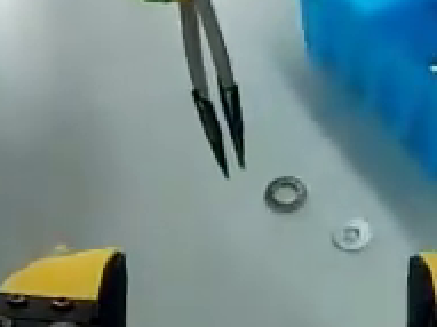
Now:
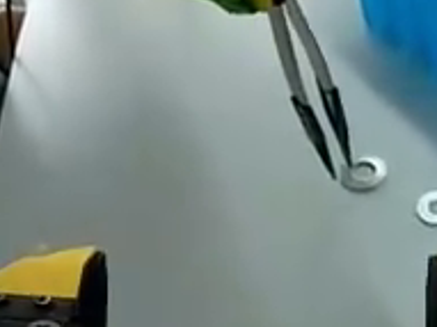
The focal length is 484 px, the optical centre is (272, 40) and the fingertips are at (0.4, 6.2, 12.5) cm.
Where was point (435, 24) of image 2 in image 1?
[371, 53]
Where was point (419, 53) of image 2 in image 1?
[354, 81]
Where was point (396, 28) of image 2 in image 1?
[334, 53]
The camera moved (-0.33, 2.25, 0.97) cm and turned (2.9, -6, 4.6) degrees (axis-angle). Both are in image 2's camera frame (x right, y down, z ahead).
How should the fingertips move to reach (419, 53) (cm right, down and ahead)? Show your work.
Same point in image 1: (354, 81)
Lens distortion: small
With the camera's turn undone = (354, 81) rotated by (-2.9, 6, -4.6) degrees = (412, 98)
Shift in y = 98 - 53 = 45 px
Pixels from centre = 98 - 40 = 58 px
Depth = (focal length * move down - pixels from centre * move ahead) / shift = (484 * 2.25 - 58 * 0.97) / 45 = (1089 - 56.26) / 45 = 1032.74 / 45 = 22.9 cm
Right of the camera ~ 7.2 cm
Down from the camera ~ 0.6 cm
From the fingertips = (right, down, depth) - fingertips = (7.2, 0.6, 22.9) - (0.4, 6.2, 12.5) = (6.8, -5.6, 10.4) cm
Would the fingertips close on that exact spot? no
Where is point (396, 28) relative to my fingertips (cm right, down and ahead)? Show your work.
Same point in image 1: (334, 53)
Lens distortion: small
With the camera's turn undone = (334, 53) rotated by (-2.9, 6, -4.6) degrees = (388, 71)
Shift in y = 71 - 28 = 43 px
Pixels from centre = 71 - 40 = 31 px
Depth = (focal length * move down - pixels from centre * move ahead) / shift = (484 * 2.25 - 31 * 0.97) / 43 = (1089 - 30.07) / 43 = 1058.93 / 43 = 24.6 cm
Right of the camera ~ 6.5 cm
Down from the camera ~ -0.6 cm
From the fingertips = (right, down, depth) - fingertips = (6.5, -0.6, 24.6) - (0.4, 6.2, 12.5) = (6.1, -6.8, 12.1) cm
Would the fingertips close on that exact spot? no
